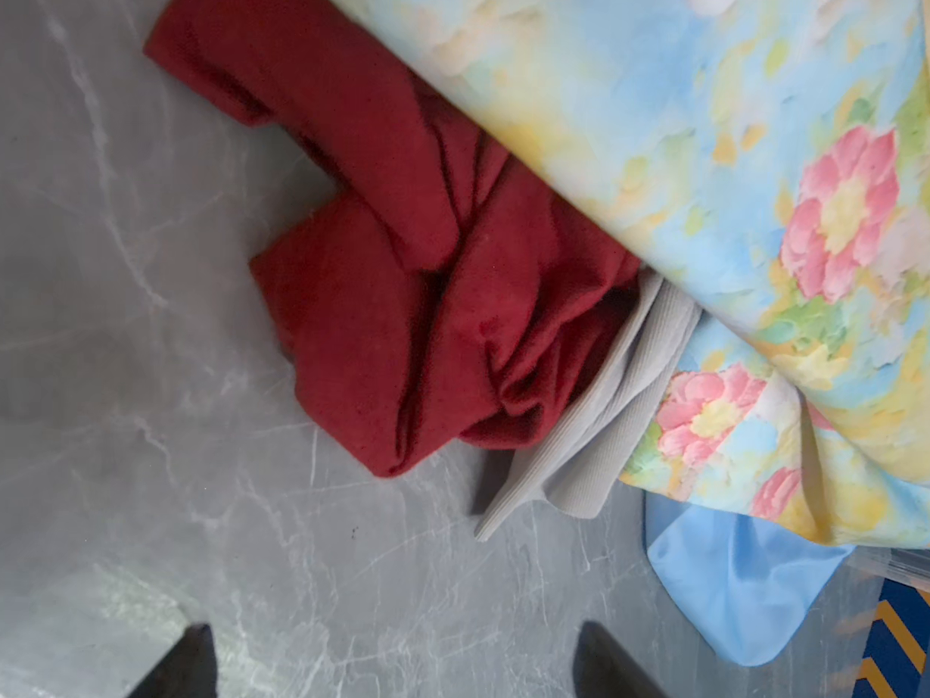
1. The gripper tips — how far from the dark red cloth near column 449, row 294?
The gap is 8.5cm.
